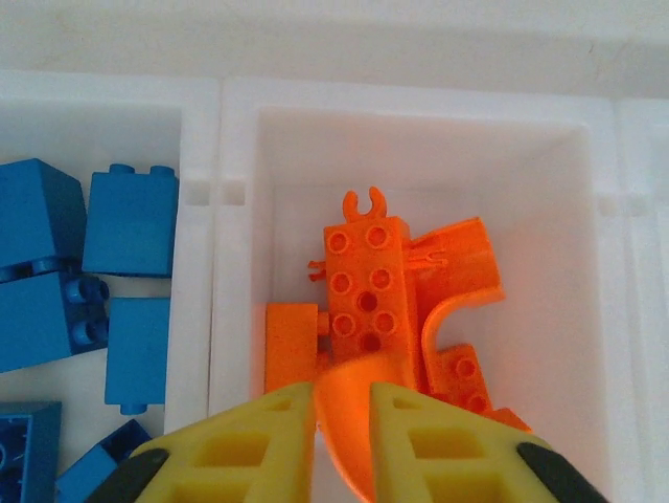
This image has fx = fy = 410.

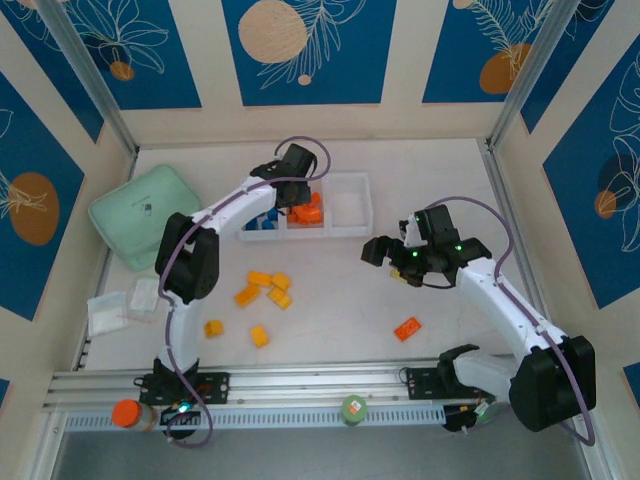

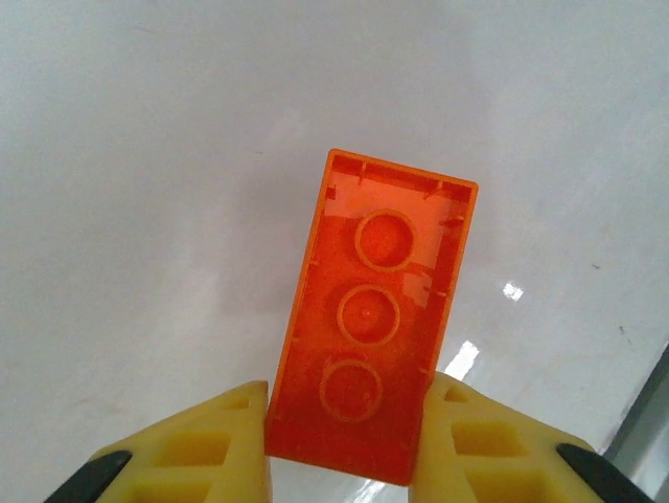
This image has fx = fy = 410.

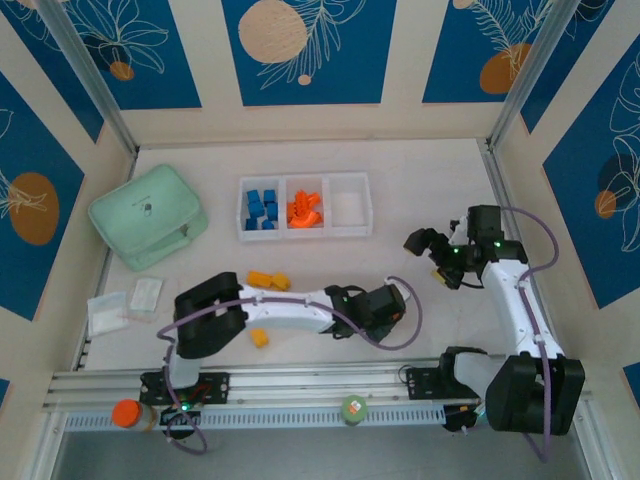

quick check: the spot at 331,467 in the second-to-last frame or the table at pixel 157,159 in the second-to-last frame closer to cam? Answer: the spot at 331,467 in the second-to-last frame
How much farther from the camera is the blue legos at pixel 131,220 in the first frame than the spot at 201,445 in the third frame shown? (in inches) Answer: 3.3 in
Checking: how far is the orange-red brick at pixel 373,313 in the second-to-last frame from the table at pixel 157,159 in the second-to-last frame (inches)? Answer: 3.7 in
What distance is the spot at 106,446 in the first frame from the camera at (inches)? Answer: 5.8 in
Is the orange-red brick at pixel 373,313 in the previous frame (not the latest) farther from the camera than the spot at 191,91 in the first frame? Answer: nope
